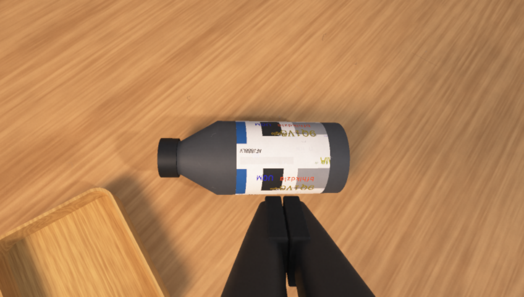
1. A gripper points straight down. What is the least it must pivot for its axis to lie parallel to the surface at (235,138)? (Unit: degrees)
82
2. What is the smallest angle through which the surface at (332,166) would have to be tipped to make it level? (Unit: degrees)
33
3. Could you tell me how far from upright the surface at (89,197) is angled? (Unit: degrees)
0
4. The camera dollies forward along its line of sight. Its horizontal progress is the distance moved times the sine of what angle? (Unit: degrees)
23
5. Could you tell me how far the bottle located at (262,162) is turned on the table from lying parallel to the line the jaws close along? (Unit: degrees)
2
